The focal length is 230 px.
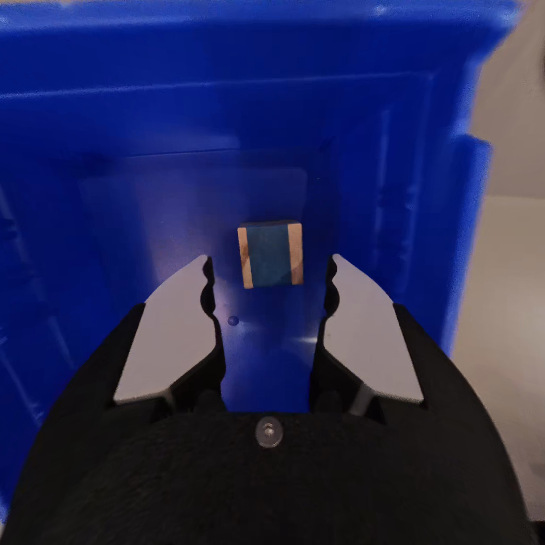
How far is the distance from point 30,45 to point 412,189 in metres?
0.136

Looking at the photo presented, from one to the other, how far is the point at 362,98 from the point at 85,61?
4.05 inches

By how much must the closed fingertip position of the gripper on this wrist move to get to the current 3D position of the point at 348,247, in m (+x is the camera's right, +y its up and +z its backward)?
(0.056, 0.009, -0.021)

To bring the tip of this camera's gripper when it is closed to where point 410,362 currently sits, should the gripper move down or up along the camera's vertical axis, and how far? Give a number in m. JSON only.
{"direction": "down", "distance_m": 0.036}

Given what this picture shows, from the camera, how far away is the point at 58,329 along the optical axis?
137 mm

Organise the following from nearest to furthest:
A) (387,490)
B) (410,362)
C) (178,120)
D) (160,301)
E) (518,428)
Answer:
(387,490) < (410,362) < (160,301) < (178,120) < (518,428)

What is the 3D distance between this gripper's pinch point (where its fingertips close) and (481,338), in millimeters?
227

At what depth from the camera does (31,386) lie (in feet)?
0.396

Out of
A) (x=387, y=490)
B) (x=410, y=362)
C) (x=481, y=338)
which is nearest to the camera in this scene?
(x=387, y=490)

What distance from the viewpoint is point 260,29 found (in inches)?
2.49

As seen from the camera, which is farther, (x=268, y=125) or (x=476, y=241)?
(x=476, y=241)

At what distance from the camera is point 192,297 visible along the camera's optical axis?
0.092 m

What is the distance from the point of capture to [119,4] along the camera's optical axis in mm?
58

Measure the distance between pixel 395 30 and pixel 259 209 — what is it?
0.116 meters

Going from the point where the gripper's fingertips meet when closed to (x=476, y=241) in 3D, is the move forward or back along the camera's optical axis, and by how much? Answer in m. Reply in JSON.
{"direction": "forward", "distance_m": 0.047}

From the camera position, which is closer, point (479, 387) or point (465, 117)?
point (465, 117)

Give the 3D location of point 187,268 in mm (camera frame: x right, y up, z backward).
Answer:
(-41, 2, -111)

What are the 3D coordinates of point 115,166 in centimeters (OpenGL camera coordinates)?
(-10.7, 7.3, -15.6)

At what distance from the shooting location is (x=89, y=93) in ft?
0.279

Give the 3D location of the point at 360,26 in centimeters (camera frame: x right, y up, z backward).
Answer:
(2.4, 6.9, -6.4)

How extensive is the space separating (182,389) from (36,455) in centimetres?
3.0

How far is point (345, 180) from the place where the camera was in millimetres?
158

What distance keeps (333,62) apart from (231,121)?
0.056 meters

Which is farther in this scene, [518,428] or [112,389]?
[518,428]

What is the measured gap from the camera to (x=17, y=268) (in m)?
0.118

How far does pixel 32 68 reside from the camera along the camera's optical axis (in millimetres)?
71
